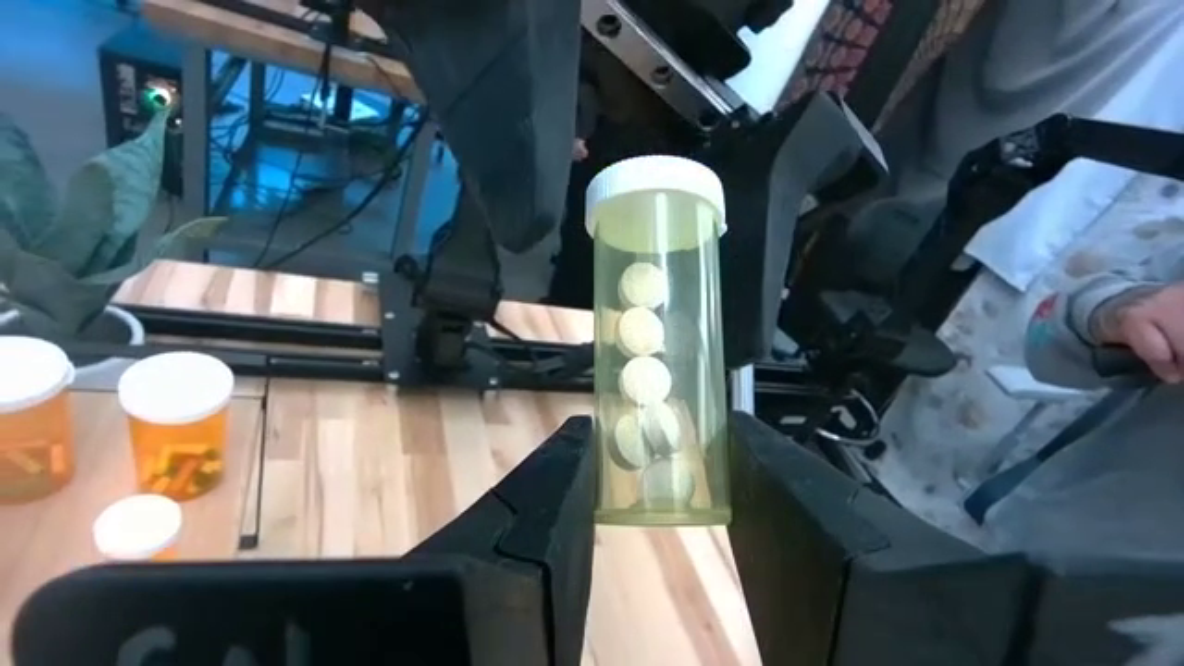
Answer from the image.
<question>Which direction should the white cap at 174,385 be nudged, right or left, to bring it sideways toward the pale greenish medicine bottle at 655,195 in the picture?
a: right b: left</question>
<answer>a</answer>
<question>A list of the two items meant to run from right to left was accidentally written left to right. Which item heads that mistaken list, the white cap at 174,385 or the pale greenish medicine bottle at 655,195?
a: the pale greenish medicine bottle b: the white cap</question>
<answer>b</answer>
